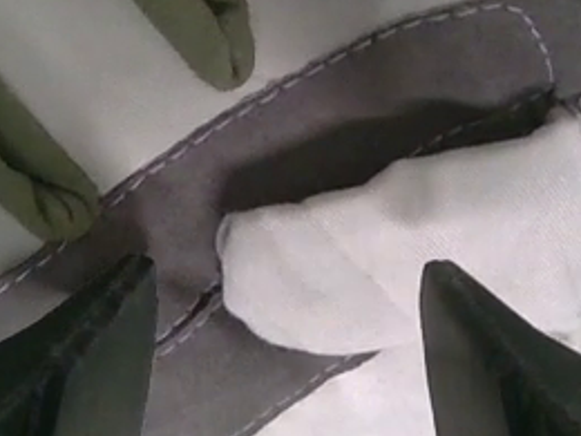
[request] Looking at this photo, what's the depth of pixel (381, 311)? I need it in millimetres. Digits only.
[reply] 165
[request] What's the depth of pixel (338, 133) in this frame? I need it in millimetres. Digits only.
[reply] 148
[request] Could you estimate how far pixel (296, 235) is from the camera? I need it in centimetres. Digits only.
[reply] 14.9
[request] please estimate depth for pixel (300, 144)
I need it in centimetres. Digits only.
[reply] 14.8
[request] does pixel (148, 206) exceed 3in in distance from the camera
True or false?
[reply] true
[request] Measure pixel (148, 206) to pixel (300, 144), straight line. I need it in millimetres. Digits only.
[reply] 28
